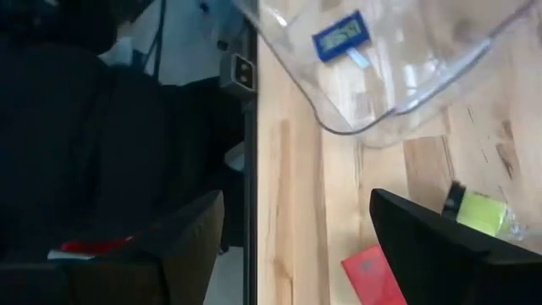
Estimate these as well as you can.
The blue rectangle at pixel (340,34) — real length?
The span of the blue rectangle at pixel (340,34) along its longest direction is 6.2 centimeters.

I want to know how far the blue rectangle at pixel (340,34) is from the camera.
The distance from the camera to the blue rectangle at pixel (340,34) is 32.4 centimeters.

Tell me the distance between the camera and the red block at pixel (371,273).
Seen from the camera, the red block at pixel (371,273) lies at a depth of 24.4 centimeters.

